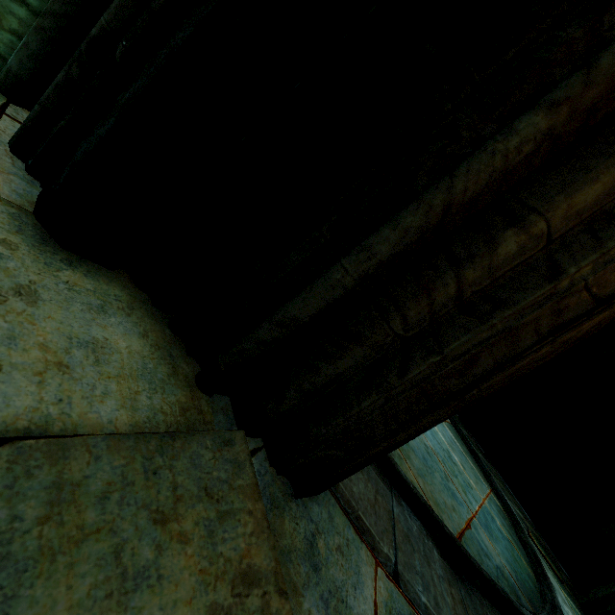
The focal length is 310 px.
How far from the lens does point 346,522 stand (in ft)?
4.58

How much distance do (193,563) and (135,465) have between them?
23 cm

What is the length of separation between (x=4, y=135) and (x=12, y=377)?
1083 mm

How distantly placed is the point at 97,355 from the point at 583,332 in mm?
1499

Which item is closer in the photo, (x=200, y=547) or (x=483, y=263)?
(x=200, y=547)

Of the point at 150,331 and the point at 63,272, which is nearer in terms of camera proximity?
the point at 63,272

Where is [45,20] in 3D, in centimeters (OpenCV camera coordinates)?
(-104, -114, 122)

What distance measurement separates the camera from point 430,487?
302cm

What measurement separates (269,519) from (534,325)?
1.09m

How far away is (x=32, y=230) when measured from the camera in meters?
0.97

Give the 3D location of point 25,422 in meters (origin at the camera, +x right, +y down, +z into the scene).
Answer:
(-0.59, 0.24, 0.64)

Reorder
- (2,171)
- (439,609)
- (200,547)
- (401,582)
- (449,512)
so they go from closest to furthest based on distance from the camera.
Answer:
(200,547)
(2,171)
(401,582)
(439,609)
(449,512)

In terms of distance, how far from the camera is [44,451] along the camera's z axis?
23.1 inches

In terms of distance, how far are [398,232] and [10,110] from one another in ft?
5.55

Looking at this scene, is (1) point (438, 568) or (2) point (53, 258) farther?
(1) point (438, 568)

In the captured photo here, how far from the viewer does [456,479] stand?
429 centimetres

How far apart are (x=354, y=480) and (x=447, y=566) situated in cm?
101

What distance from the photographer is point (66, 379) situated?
2.51 feet

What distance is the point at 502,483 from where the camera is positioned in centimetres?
866

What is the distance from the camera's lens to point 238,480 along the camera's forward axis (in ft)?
2.71

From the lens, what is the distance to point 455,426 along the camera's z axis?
8.38 metres

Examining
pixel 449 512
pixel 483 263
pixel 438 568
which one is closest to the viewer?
pixel 483 263

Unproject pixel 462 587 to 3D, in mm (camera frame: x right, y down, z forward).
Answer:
(998, 1801, 1977)
